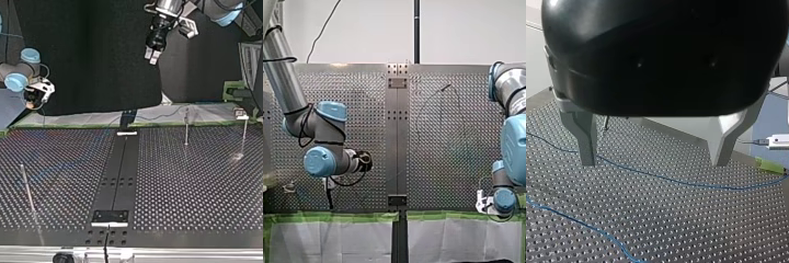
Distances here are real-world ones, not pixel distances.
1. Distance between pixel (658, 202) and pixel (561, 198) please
about 21.0 cm
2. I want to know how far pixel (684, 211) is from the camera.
about 72.7 cm
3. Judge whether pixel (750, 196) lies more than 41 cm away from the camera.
yep
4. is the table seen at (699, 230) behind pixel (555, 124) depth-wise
nope
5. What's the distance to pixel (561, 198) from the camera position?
about 64.9 cm
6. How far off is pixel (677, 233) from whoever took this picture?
about 66.2 cm
